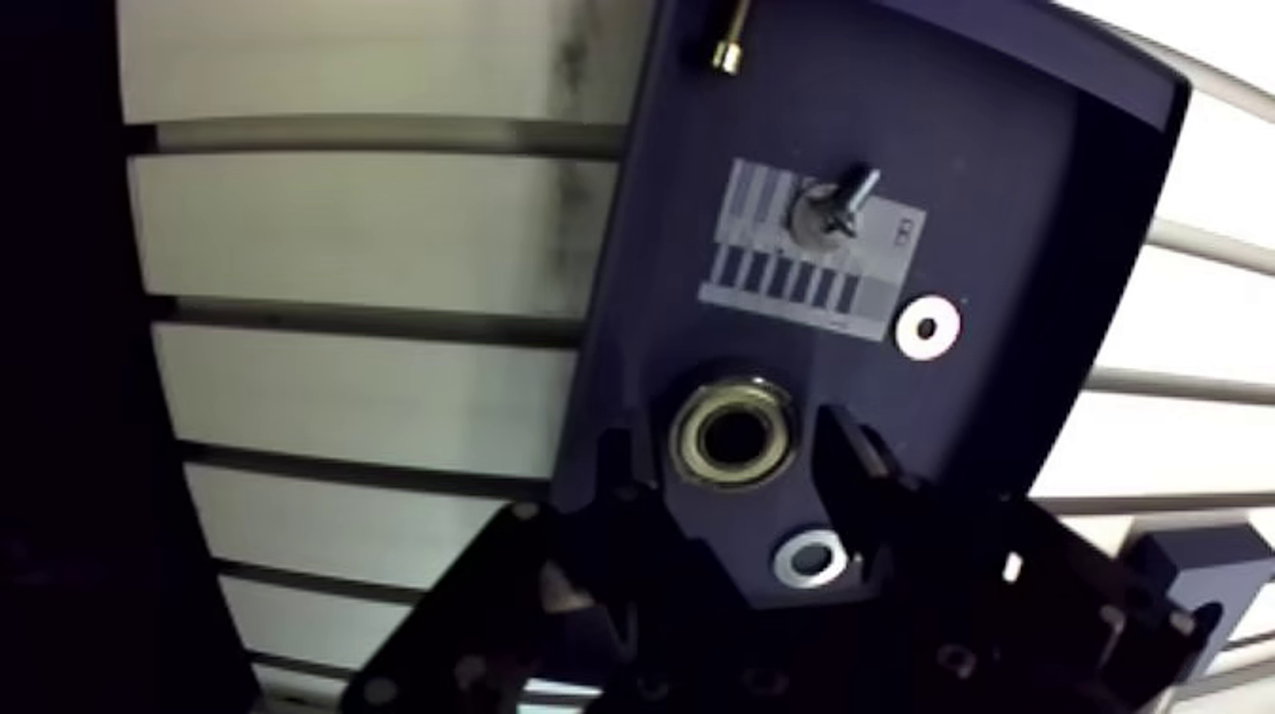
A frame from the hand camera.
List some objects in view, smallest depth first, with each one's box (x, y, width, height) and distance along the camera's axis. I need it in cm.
- brass screw: [711, 0, 40, 76], 14.0 cm
- dark blue tray: [554, 0, 636, 606], 15.5 cm
- metal bolt: [827, 165, 55, 70], 15.6 cm
- metal washer: [787, 184, 65, 70], 16.4 cm
- metal washer: [896, 294, 66, 67], 17.3 cm

